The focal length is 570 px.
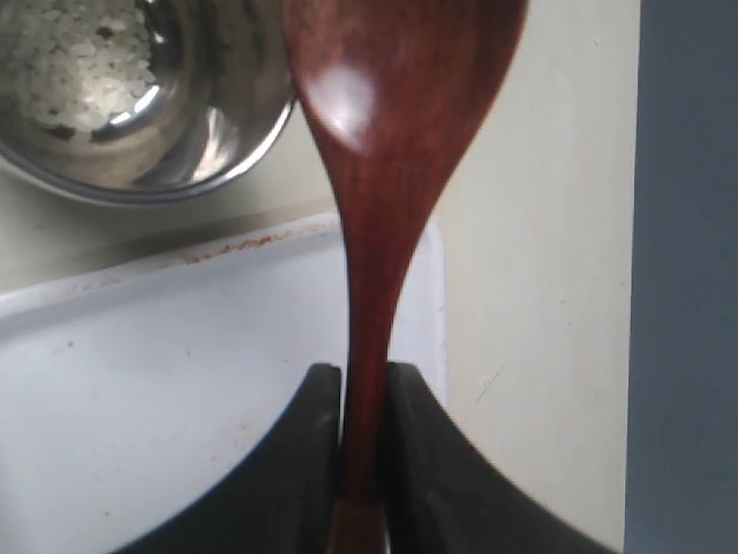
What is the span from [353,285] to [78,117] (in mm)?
115

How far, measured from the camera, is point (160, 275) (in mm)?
187

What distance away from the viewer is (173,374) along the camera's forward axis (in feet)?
0.654

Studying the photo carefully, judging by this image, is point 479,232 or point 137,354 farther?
point 479,232

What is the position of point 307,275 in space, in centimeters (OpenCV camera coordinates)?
(-2.3, 0.7, 22.3)

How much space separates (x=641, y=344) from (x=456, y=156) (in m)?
0.358

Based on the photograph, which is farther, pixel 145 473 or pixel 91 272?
pixel 145 473

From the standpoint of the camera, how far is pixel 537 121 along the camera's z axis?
0.935 ft

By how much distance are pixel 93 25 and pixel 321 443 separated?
0.451 ft

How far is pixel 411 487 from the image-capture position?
77 mm

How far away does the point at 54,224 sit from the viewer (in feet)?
0.549

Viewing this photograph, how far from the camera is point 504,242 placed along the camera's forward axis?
292 mm

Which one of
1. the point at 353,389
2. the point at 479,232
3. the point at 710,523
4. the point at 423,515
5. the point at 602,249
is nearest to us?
the point at 423,515

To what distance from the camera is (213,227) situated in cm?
19.6

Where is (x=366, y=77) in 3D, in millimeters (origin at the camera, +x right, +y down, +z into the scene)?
(0, -27, 84)

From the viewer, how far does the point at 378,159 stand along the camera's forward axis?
86mm

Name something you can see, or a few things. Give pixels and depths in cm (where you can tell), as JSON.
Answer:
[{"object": "cup", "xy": [220, 139]}, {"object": "little rice", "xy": [81, 69], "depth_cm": 16.0}, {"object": "spoon", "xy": [381, 115], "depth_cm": 8.5}]

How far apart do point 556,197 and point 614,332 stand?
126 mm
